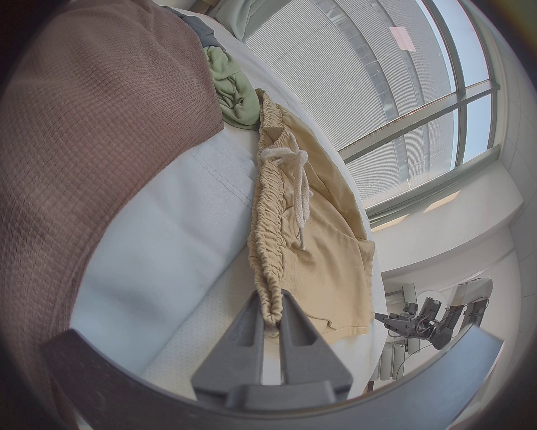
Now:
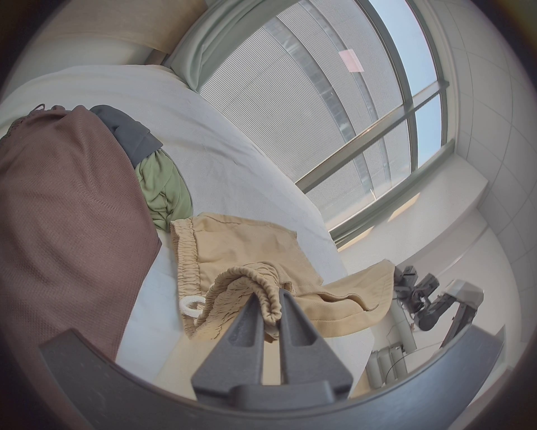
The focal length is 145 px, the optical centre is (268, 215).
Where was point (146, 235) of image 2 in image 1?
[209, 104]
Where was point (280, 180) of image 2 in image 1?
[325, 140]
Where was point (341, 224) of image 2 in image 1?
[374, 206]
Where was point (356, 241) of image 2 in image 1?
[388, 226]
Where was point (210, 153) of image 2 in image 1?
[266, 85]
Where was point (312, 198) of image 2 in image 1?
[349, 171]
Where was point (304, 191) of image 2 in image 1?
[344, 161]
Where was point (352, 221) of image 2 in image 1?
[388, 204]
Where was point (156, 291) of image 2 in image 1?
[210, 173]
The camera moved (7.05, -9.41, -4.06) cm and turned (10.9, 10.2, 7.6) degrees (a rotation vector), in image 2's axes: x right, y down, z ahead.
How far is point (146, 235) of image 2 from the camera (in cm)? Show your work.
In image 1: (209, 104)
Lens distortion: too large to triangulate
Depth by eye ≈ 14.7 cm
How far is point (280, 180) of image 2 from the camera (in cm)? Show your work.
In image 1: (325, 140)
Lens distortion: too large to triangulate
Depth by eye ≈ 100.3 cm
